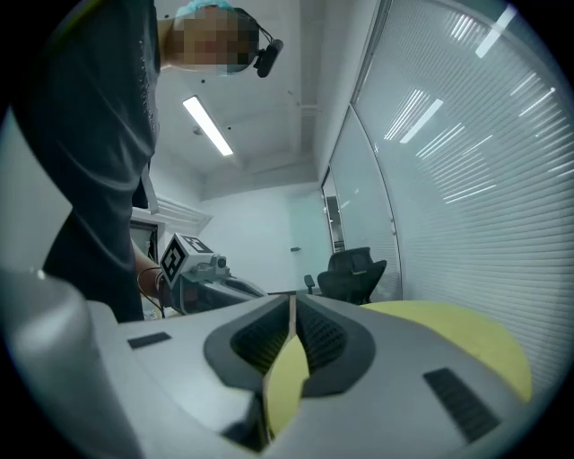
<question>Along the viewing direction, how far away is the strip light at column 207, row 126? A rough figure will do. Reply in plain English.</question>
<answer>1.5 meters from the camera.</answer>
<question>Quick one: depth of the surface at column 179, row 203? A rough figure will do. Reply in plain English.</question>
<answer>Its depth is about 2.2 meters.</answer>
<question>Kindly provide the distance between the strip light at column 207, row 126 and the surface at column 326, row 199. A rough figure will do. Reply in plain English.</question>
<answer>~2.6 meters</answer>
